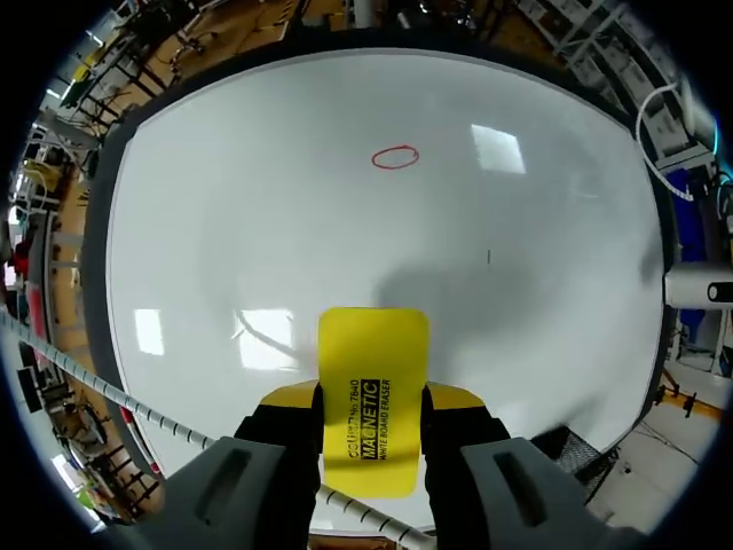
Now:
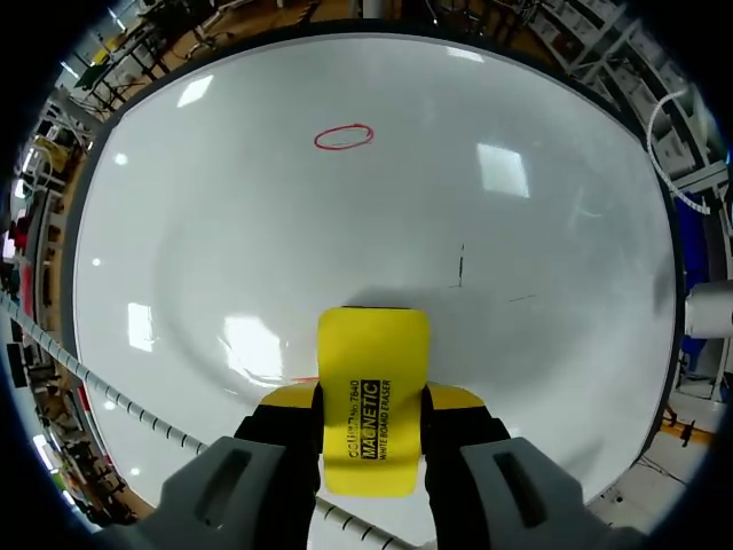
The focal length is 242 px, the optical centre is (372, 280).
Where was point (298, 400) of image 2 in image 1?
on the gripper
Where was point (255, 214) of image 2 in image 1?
[331, 224]
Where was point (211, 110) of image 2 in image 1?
[255, 124]
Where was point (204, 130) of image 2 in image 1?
[254, 144]
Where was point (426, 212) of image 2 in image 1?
[463, 218]
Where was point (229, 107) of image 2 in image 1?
[276, 122]
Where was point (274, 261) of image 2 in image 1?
[353, 261]
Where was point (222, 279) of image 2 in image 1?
[306, 278]
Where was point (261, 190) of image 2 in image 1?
[332, 203]
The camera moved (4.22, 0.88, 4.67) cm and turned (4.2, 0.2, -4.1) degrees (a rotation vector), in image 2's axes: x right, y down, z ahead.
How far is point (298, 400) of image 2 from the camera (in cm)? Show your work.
In image 1: it moves with the camera, so can't triangulate
Estimated depth: about 7.9 cm
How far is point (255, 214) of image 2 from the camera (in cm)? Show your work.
In image 1: (331, 224)
Lens distortion: too large to triangulate
Estimated depth: about 13.1 cm
